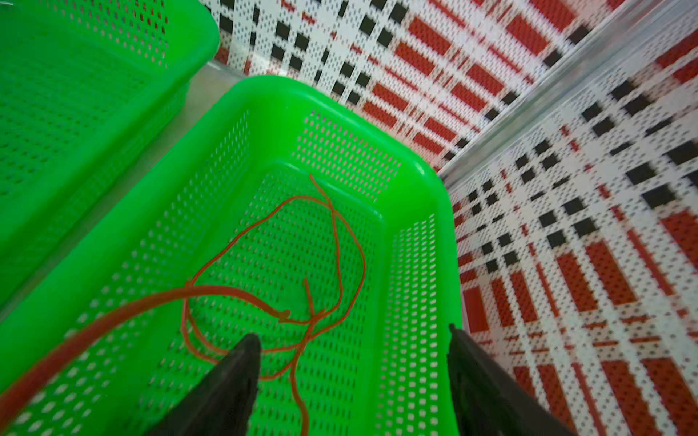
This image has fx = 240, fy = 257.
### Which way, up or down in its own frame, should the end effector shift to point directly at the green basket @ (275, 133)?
Up

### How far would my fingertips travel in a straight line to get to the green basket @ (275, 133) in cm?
About 26.4 centimeters

